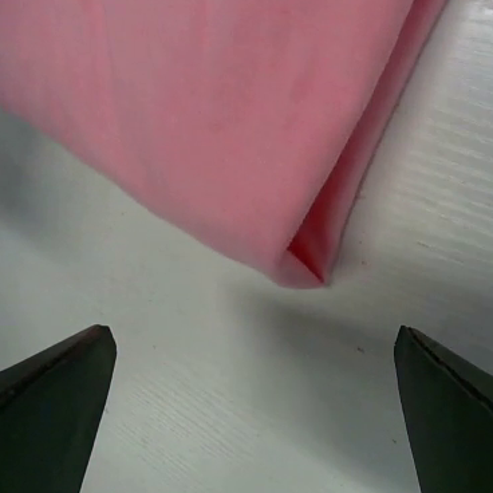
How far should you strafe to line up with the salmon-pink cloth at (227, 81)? Left by 0.3 inches
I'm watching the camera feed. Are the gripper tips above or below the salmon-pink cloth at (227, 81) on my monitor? Below
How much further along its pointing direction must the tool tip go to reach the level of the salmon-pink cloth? Approximately 2.1 inches
